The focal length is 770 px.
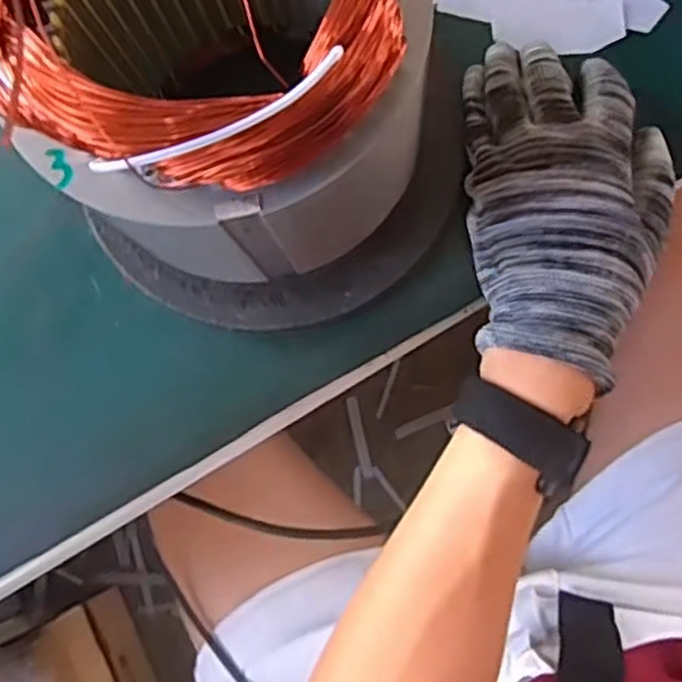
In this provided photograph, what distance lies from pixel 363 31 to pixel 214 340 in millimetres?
186

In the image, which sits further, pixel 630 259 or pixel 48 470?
pixel 48 470

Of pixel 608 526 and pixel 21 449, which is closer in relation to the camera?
pixel 21 449

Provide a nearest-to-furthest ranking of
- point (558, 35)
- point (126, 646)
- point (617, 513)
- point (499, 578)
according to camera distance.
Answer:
point (499, 578)
point (558, 35)
point (617, 513)
point (126, 646)

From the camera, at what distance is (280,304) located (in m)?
0.37

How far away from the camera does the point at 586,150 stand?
0.34 meters

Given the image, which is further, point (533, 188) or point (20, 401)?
point (20, 401)

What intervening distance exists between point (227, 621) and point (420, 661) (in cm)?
24.6

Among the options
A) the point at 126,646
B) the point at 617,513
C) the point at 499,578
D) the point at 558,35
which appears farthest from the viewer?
the point at 126,646

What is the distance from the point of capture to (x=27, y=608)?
1.09 m

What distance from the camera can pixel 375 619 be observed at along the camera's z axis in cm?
34.0

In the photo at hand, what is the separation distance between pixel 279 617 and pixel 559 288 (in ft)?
1.04

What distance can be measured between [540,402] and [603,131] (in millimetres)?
125

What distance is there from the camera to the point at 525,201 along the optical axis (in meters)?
0.34

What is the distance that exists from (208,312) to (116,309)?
0.166ft

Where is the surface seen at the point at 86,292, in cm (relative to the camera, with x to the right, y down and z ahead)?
(-12.8, -2.7, 38.8)

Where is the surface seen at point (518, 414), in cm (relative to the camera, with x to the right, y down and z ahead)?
(7.6, 2.8, 34.0)

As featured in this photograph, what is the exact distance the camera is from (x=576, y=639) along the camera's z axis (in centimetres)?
43.8

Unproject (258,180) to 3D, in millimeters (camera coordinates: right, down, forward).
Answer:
(-26, -52, 240)

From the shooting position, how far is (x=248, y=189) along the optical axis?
0.785 feet

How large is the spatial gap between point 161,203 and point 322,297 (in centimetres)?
13.1

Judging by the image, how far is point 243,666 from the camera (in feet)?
1.76

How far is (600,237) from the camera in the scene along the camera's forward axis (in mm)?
338
